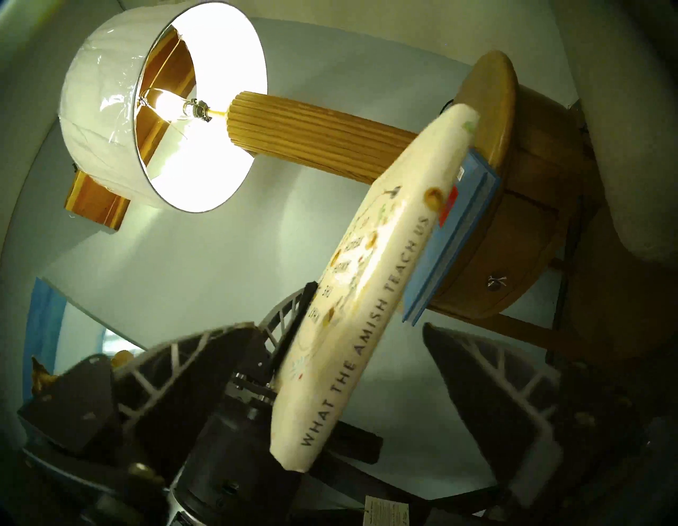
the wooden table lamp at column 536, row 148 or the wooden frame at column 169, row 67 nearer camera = the wooden table lamp
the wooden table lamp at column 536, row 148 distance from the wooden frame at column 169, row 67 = 48.9 inches
